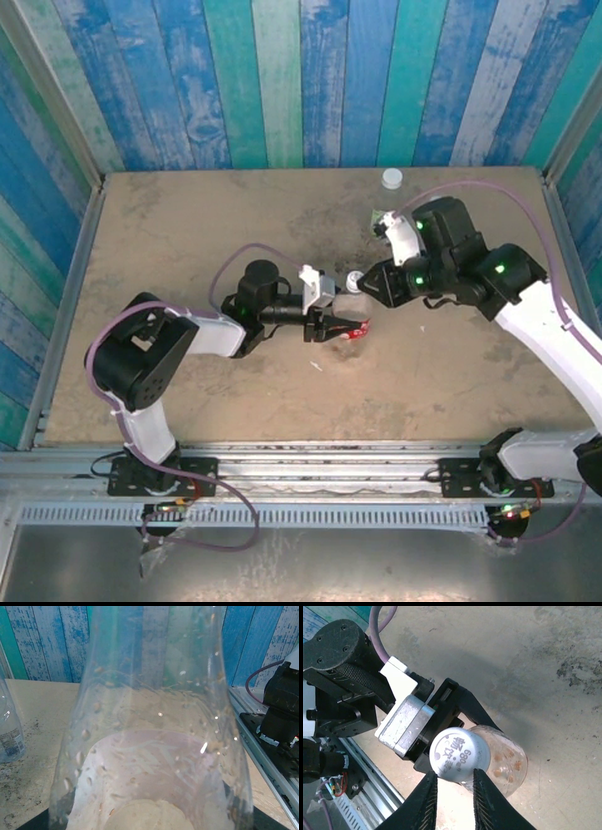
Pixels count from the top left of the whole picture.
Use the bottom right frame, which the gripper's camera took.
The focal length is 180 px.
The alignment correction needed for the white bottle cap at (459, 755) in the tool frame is 0 cm to the right and 1 cm up.
